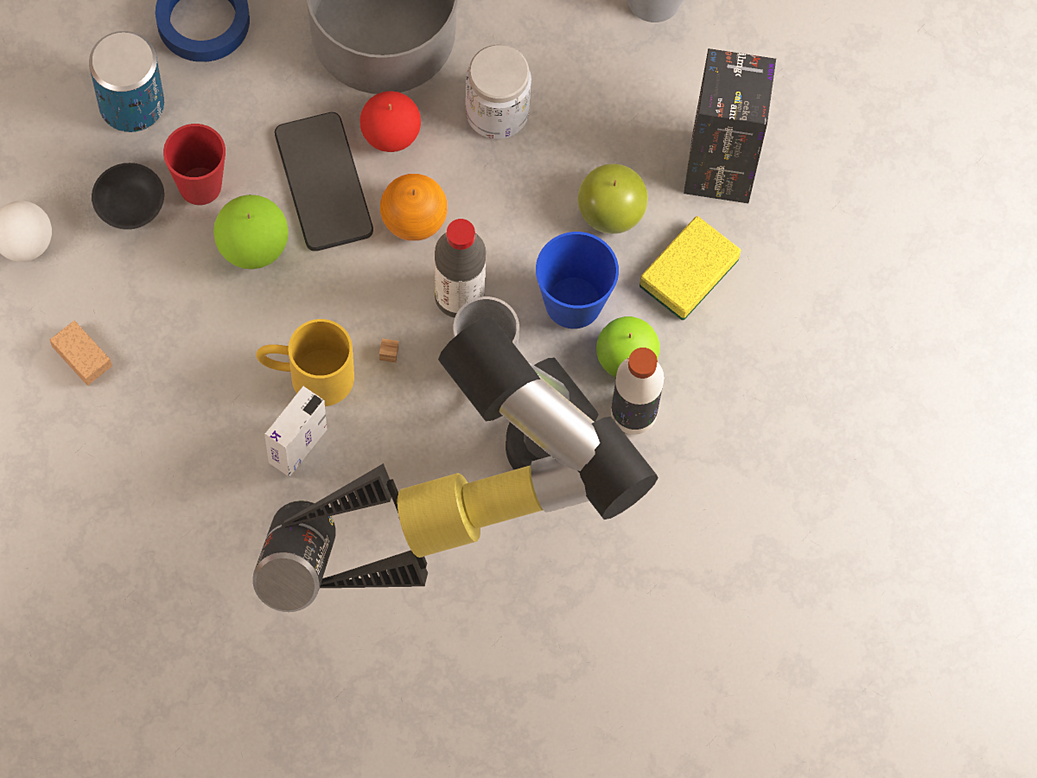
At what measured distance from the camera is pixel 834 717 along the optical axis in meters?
3.176

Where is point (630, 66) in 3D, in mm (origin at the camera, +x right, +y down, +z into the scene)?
(127, -367, 3445)

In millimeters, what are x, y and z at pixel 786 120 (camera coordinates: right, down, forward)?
(304, -304, 3426)

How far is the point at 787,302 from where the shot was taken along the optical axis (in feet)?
10.976

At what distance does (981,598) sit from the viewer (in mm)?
3228

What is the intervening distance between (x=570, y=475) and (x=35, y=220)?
731 mm

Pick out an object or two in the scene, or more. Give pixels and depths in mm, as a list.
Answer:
- box (729, 125): 3215 mm
- cup (196, 162): 3370 mm

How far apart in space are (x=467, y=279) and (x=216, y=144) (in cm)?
32.8

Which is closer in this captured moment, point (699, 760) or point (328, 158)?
point (699, 760)

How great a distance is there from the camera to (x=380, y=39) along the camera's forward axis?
344.5 centimetres

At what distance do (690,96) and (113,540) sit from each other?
82.4cm

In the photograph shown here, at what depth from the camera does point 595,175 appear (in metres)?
3.324

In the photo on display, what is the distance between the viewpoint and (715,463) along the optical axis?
3.275 meters

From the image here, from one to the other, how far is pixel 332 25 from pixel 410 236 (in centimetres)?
29.4

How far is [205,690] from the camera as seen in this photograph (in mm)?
3168

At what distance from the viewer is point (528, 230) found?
11.051 ft
